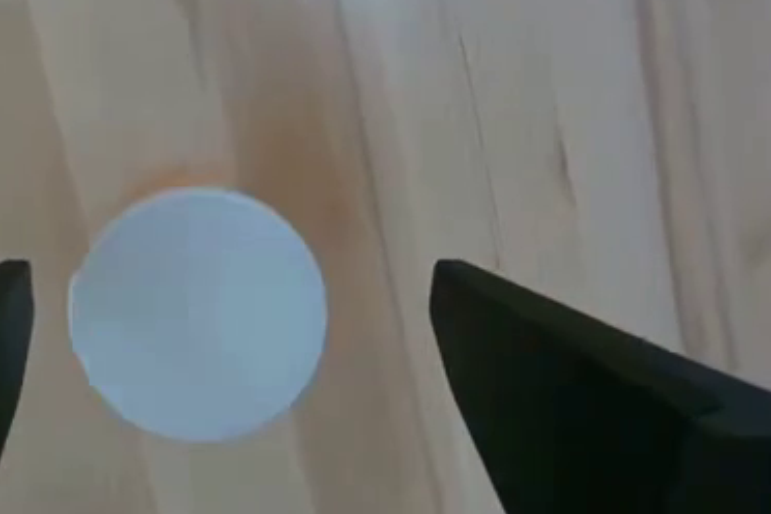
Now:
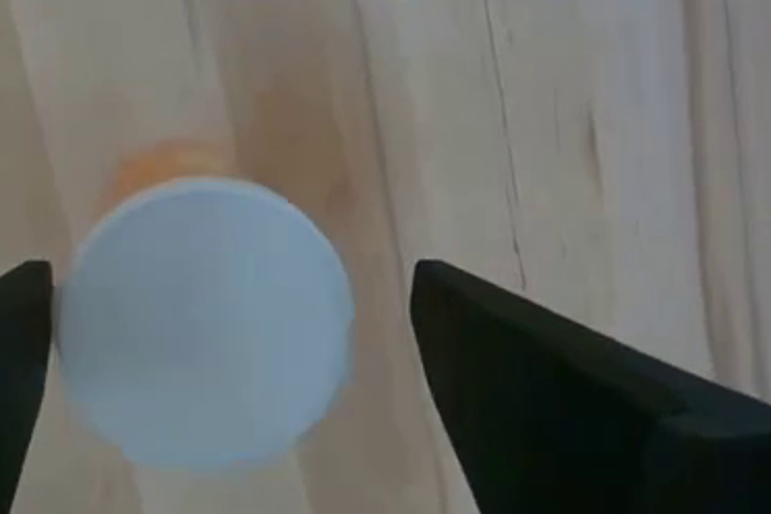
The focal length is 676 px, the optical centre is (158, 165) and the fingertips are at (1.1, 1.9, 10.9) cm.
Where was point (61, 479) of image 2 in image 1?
[72, 474]
